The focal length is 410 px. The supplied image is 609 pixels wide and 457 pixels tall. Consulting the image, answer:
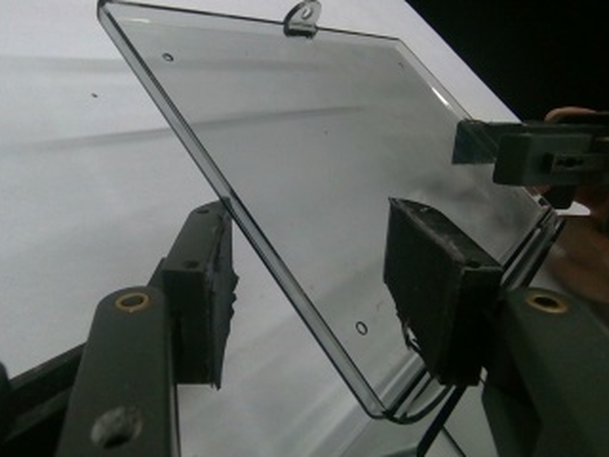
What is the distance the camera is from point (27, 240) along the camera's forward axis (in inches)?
4.09

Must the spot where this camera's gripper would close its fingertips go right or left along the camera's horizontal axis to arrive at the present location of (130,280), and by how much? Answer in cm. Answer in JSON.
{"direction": "left", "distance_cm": 5.0}

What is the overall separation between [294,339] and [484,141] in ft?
0.526

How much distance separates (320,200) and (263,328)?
0.069 m

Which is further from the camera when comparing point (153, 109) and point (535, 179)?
point (535, 179)

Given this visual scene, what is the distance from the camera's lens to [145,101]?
161mm

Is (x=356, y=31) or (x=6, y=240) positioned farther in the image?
(x=356, y=31)

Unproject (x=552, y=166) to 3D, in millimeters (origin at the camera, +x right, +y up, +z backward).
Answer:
(116, 29, -204)

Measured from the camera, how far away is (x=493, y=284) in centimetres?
7.4

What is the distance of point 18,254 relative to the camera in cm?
10.1

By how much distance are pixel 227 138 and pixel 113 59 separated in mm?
58

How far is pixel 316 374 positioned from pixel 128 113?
0.117m

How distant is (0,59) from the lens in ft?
0.433

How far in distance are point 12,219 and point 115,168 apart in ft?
0.122

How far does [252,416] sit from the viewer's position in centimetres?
11.3

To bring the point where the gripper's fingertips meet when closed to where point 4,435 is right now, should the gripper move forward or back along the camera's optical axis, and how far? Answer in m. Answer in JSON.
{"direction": "back", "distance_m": 0.062}

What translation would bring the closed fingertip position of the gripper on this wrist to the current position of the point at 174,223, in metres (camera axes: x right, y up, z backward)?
(-0.043, 0.004, -0.023)

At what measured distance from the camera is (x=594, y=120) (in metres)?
0.253

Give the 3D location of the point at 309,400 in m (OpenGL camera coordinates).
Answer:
(0.001, -0.052, -0.126)

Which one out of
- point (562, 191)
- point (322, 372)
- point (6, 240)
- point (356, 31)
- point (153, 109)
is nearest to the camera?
point (6, 240)

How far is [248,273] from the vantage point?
13.6cm

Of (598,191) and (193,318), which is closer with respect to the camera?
(193,318)

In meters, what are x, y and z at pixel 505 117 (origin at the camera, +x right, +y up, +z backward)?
(0.210, 0.117, -0.453)

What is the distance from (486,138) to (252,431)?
19.3cm

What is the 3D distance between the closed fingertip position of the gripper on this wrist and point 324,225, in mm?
61

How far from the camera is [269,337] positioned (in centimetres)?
13.1

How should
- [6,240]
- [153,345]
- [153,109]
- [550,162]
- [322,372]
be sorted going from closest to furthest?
[153,345], [6,240], [322,372], [153,109], [550,162]
